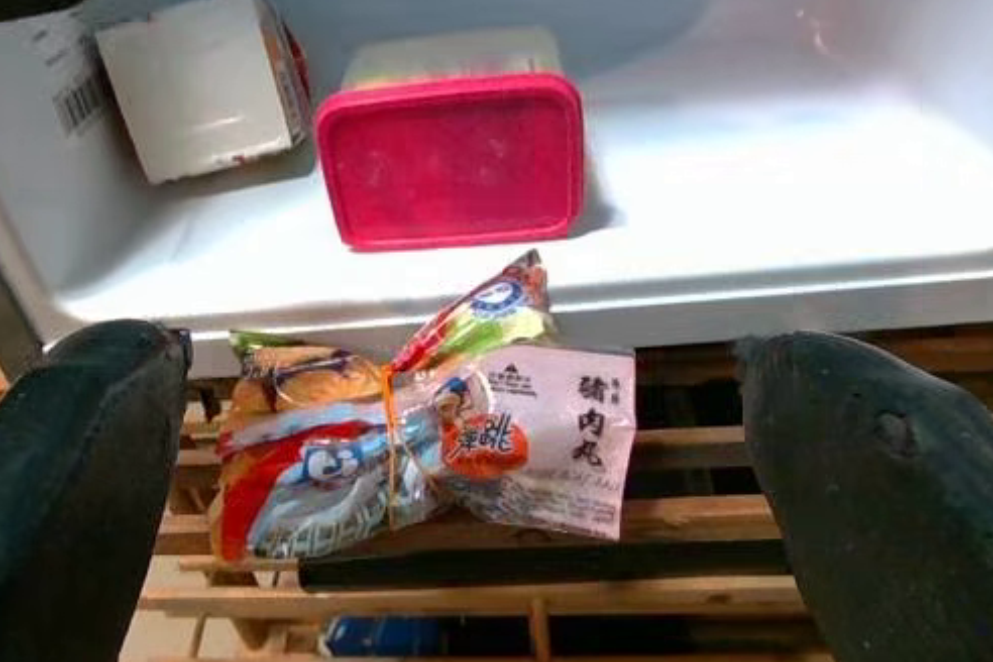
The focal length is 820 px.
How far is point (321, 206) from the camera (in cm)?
33.3
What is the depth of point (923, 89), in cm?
32.1
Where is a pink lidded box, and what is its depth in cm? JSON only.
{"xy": [453, 160], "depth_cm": 29.0}
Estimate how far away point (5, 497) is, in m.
0.061
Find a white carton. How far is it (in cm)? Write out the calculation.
Location: (204, 79)
Edges: (182, 2), (237, 166)
Size in the image = sqrt((237 - 182)^2 + (166 - 2)^2) = 173 px
Actual size ≈ 7.0 cm
Depth = focal length * actual size / size in the image = 820 * 7.0 / 173 = 33.2 cm
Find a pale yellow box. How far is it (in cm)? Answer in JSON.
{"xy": [449, 53], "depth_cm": 31.2}
